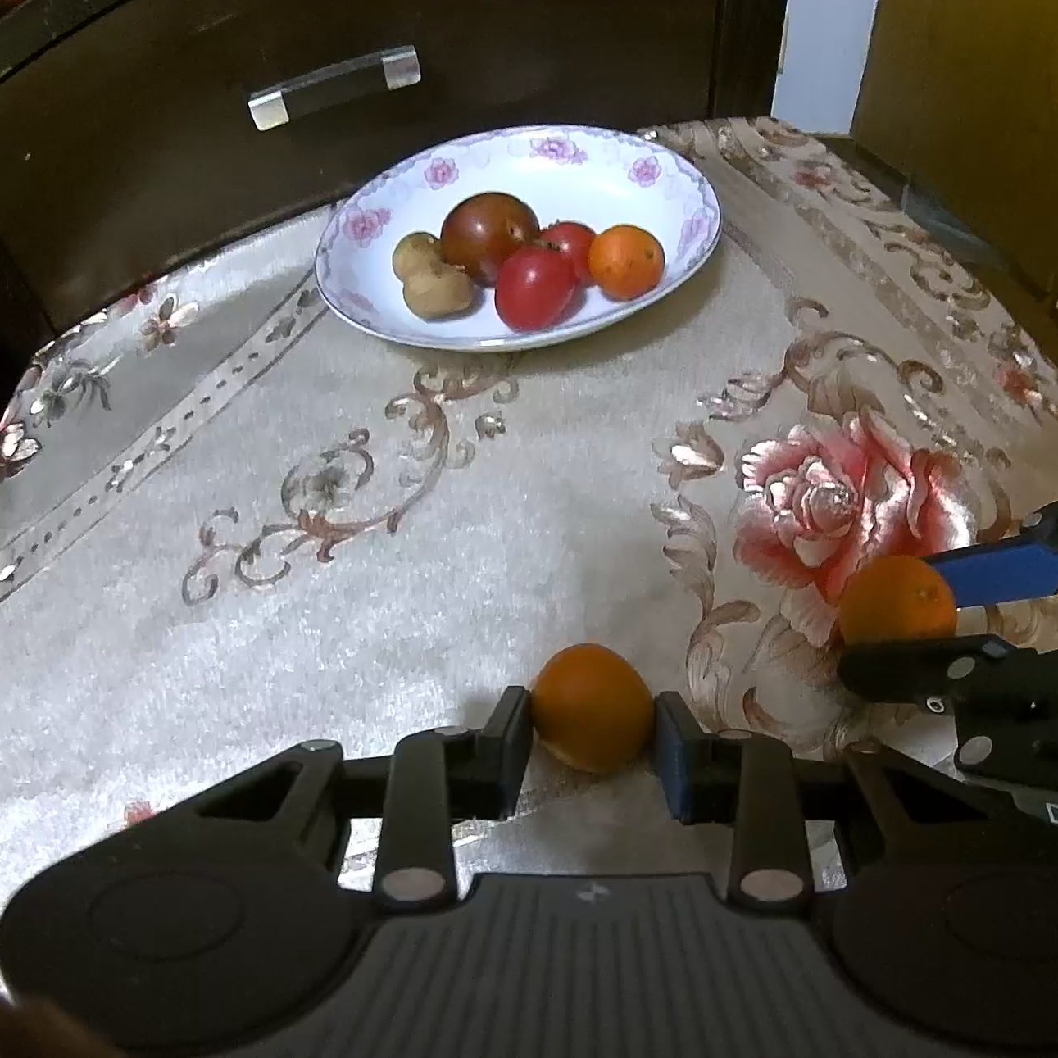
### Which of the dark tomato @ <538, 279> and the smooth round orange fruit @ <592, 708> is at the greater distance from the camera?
the dark tomato

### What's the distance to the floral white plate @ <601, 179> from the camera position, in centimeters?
27.5 cm

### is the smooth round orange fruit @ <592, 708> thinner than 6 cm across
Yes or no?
yes

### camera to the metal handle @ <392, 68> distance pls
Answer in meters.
0.220 m

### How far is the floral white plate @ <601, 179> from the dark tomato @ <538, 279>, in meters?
0.116 m

